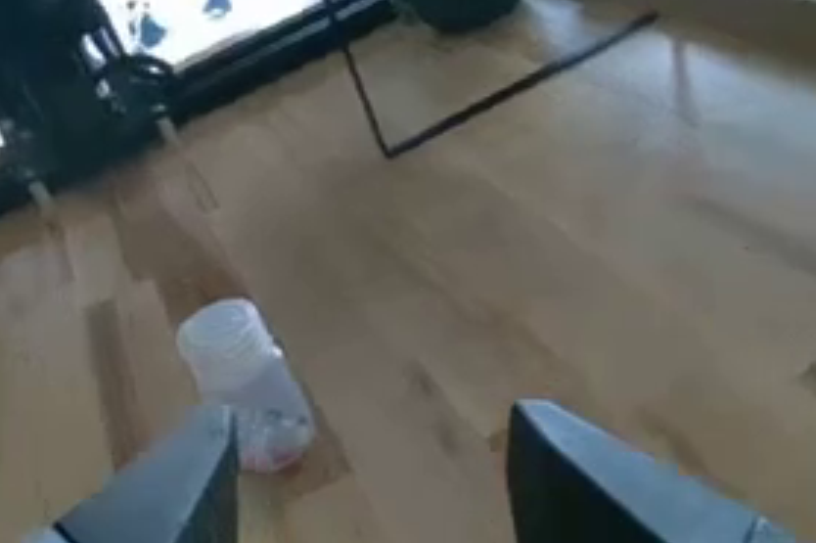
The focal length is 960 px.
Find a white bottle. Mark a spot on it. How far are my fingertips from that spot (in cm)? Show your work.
Where the fingertips would meet: at (390, 436), depth ≈ 10.9 cm
White bottle: at (224, 339), depth ≈ 34.5 cm
Ahead = object depth - fingertip depth = 34.5 - 10.9 = 23.6 cm
Right of the fingertips ≈ -3.7 cm
Down from the fingertips ≈ 0.5 cm
Straight-line distance = √(ahead² + right² + down²) = √(23.6² + (-3.7)² + 0.5²) = 23.9 cm
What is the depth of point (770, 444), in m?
0.290
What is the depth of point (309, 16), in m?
0.790
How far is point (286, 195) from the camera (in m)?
0.564
